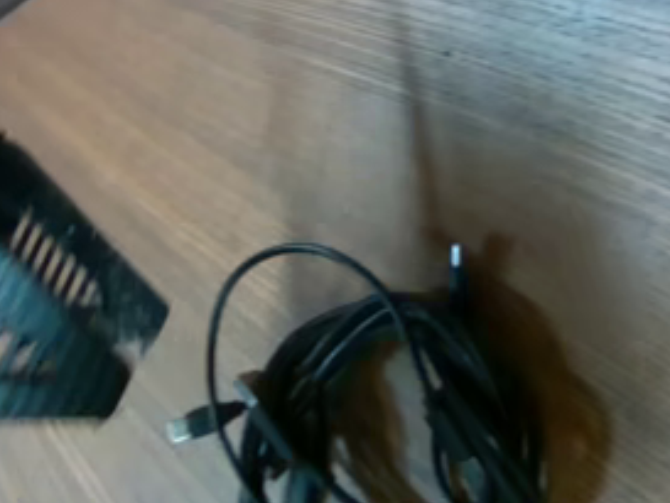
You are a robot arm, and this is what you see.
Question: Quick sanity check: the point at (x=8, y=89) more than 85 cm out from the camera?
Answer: no

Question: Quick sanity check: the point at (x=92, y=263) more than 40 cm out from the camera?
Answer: no

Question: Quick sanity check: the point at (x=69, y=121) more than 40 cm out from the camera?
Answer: yes

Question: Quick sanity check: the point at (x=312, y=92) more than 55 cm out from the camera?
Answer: no

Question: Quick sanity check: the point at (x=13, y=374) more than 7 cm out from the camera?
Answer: yes

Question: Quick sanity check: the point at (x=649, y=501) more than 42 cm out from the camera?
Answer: no

